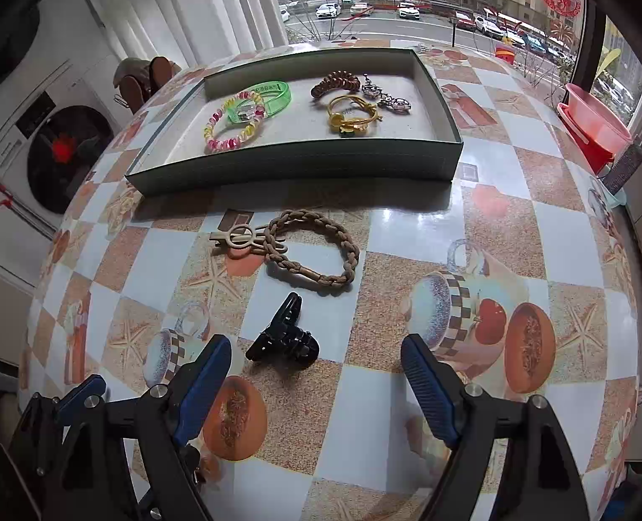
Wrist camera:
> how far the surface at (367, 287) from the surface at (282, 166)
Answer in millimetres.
103 millimetres
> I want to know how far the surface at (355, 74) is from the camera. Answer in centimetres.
25.7 centimetres
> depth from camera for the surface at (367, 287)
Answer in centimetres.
14.2 centimetres
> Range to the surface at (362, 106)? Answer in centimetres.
21.4 centimetres
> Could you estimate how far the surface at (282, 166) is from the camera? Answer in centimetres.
17.6 centimetres
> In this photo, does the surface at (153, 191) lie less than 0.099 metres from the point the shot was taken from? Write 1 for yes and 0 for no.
0
